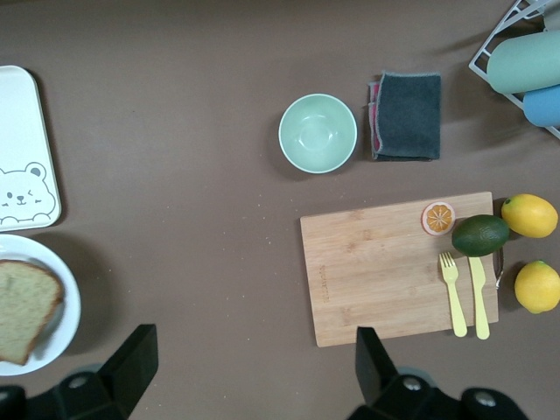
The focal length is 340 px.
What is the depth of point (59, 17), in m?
0.545
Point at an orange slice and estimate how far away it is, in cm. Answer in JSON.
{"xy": [438, 216], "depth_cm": 57.3}
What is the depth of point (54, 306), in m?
0.562
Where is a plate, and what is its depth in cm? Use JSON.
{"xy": [59, 332], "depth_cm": 57.1}
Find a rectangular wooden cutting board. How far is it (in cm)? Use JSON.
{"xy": [374, 273], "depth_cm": 59.0}
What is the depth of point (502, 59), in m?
0.484
